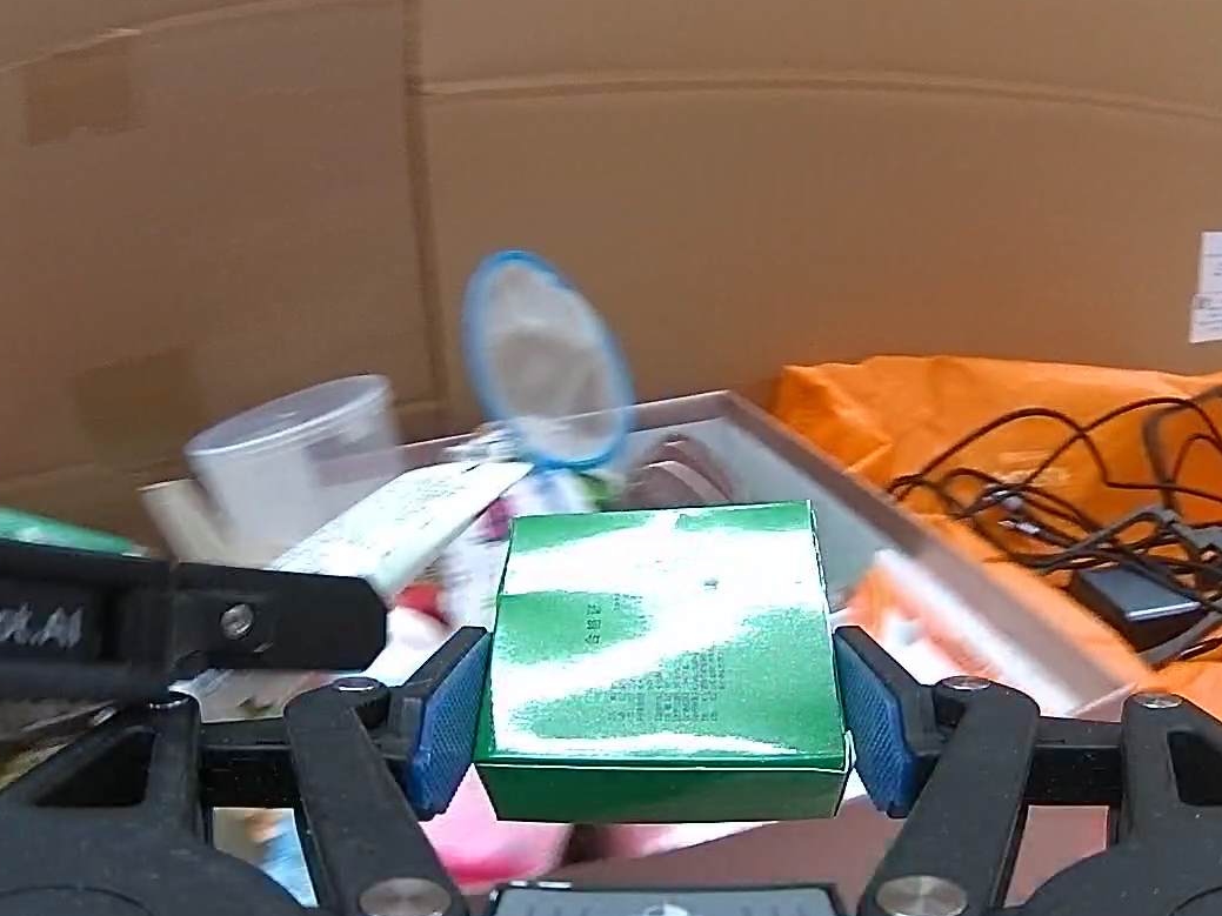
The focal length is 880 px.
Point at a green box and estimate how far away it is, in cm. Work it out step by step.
Location: (662, 661)
Edges: (490, 676), (832, 658)
Apparent size = sqrt((832 - 490)^2 + (676 - 658)^2) = 342 px
Real size ≈ 5.1 cm
Distance = focal length * real size / apparent size = 880 * 5.1 / 342 = 13.1 cm
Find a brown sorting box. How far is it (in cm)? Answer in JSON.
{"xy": [133, 93], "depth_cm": 34.5}
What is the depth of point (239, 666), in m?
0.13
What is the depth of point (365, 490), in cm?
34.9
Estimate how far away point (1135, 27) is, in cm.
51.7
